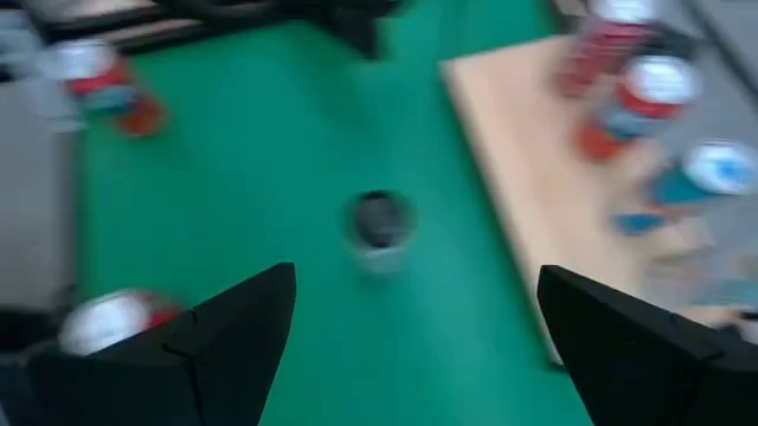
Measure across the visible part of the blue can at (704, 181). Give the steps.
True span ≈ 4.8 cm
Edges: (695, 147), (709, 201)
Span in pixels = √((709 - 695)² + (201 - 147)²) = 56 px
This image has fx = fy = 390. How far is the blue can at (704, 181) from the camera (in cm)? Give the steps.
Distance from the camera = focal length · true span / span in pixels = 390 · 4.8 / 56 = 33.4 cm
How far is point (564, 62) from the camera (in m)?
0.45
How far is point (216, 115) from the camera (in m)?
0.53
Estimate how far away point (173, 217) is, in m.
0.49
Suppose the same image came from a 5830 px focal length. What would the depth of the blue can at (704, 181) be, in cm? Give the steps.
Distance from the camera = focal length · true span / span in pixels = 5830 · 4.8 / 56 = 499.7 cm
